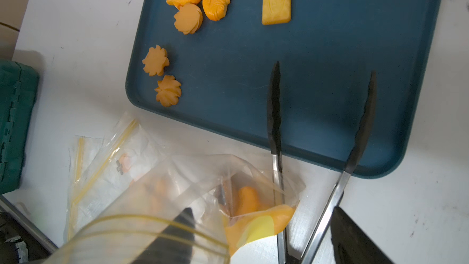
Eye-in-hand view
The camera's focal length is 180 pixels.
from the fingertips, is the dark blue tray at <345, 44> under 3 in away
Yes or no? No
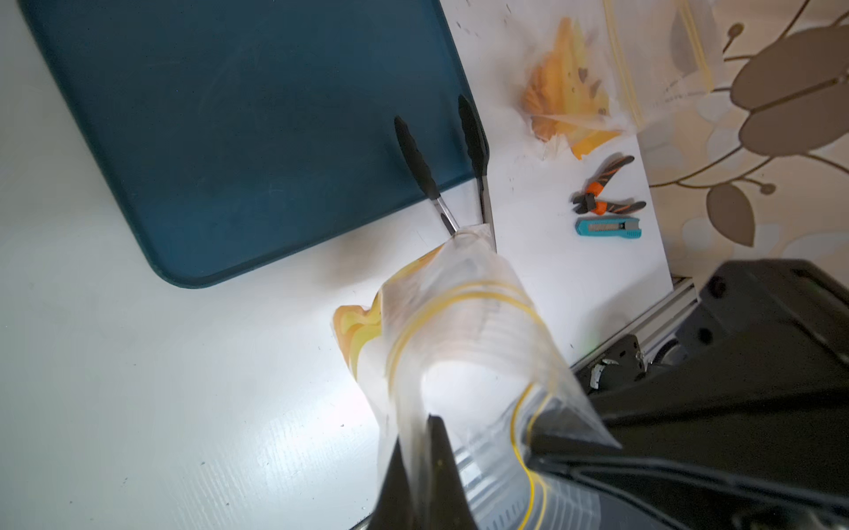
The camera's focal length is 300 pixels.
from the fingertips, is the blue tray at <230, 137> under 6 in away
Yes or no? No
